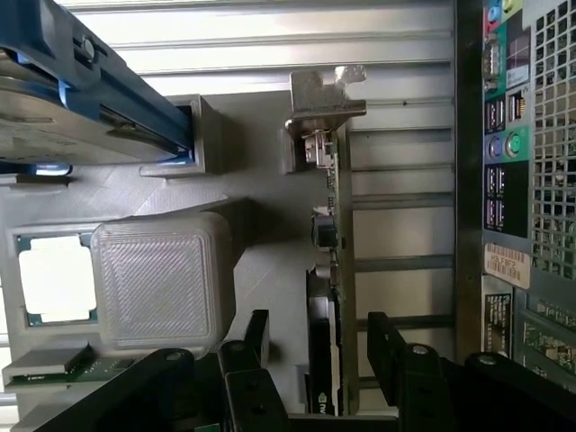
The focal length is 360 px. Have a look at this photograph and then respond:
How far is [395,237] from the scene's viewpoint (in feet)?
0.732

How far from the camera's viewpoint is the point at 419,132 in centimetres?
21.7

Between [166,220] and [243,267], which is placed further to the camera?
[243,267]

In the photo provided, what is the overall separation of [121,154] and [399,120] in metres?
0.158

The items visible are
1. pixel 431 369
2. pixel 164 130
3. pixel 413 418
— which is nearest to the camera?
pixel 413 418

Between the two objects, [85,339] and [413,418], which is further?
[85,339]

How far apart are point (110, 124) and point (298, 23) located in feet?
0.496

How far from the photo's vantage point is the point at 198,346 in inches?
3.04

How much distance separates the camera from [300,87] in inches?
3.51

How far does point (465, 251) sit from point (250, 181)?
13.3cm

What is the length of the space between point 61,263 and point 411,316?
0.702 ft

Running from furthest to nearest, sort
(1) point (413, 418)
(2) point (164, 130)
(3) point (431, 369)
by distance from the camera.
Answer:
1. (2) point (164, 130)
2. (3) point (431, 369)
3. (1) point (413, 418)

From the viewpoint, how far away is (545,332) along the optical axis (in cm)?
18.4

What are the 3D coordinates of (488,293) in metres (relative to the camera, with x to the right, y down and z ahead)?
(0.119, 0.044, 0.208)

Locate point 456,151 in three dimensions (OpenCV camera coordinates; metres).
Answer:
(0.096, -0.039, 0.199)

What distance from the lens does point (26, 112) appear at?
3.53 inches

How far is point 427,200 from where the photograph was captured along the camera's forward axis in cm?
22.1

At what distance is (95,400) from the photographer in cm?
8.1

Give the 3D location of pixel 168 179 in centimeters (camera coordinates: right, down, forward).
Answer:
(-7.1, -2.4, 21.2)

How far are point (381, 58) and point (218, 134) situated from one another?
10.9 centimetres

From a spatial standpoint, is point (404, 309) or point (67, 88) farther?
point (404, 309)

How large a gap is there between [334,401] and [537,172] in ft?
0.444

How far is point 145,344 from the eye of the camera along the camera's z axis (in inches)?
2.99
